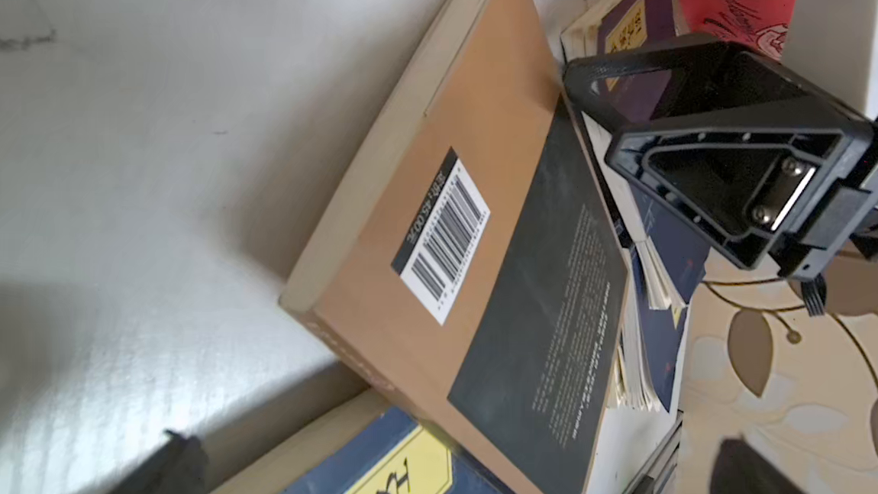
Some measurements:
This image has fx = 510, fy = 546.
The remaining forward travel before the fingers are even with the book at pixel column 458, row 271 is 7.0 cm.
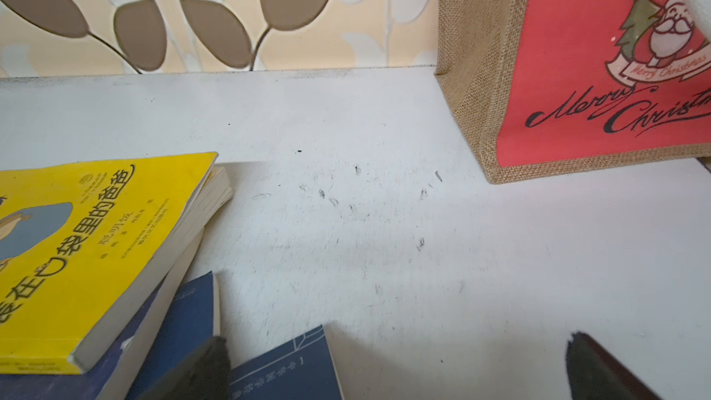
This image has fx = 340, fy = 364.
The remaining forward travel before the fingers are even with the yellow cartoon book at pixel column 37, row 255 is 9.4 cm.
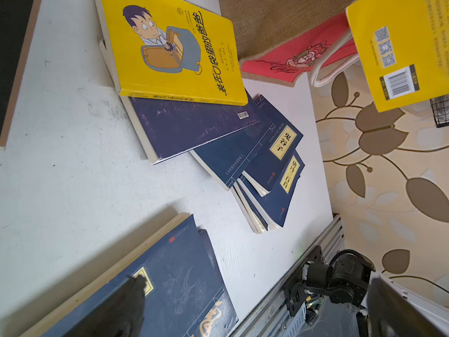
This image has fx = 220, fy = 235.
The remaining forward travel before the fingers are even with the yellow label at pixel column 280, row 145 is 36.4 cm.
